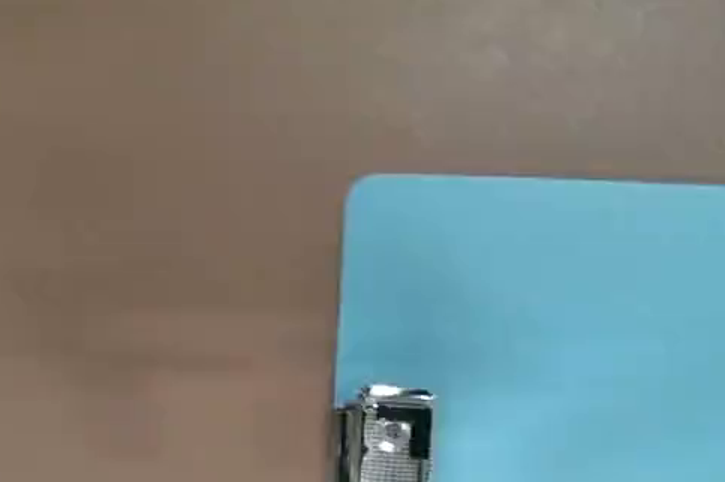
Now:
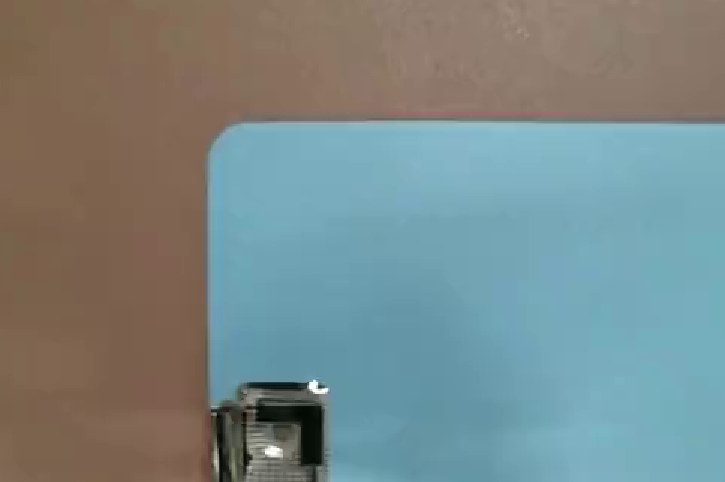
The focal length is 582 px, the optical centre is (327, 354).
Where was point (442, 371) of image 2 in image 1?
[504, 374]
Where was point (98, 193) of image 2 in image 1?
[239, 225]
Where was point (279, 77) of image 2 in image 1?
[385, 139]
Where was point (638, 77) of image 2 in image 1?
[671, 146]
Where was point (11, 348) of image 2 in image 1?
[164, 341]
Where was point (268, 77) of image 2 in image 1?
[377, 139]
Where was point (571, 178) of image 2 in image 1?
[614, 225]
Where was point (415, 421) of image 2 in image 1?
[481, 413]
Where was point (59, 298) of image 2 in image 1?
[204, 304]
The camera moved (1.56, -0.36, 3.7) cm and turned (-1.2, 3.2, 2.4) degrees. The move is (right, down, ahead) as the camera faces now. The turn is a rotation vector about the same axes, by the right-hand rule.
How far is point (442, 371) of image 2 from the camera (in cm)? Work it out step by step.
Same point in image 1: (504, 374)
Lens distortion: small
Without the rotation = (504, 374) rotated by (1.2, -3.2, -2.4) degrees = (469, 355)
Disparity in x = 469 - 442 = 27 px
Pixels from centre = 469 - 327 = 142 px
Depth = (focal length · move right - pixels from centre · move ahead) / disparity = (582 · 1.56 - 142 · 3.7) / 27 = (907.92 - 525.4) / 27 = 382.52 / 27 = 14.2 cm
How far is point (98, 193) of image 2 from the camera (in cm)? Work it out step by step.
Same point in image 1: (239, 225)
Lens distortion: small
Without the rotation = (239, 225) rotated by (1.2, -3.2, -2.4) degrees = (199, 215)
Disparity in x = 199 - 98 = 101 px
Pixels from centre = 199 - 327 = -128 px
Depth = (focal length · move right - pixels from centre · move ahead) / disparity = (582 · 1.56 - (-128) · 3.7) / 101 = (907.92 - (-473.6)) / 101 = 1381.52 / 101 = 13.7 cm
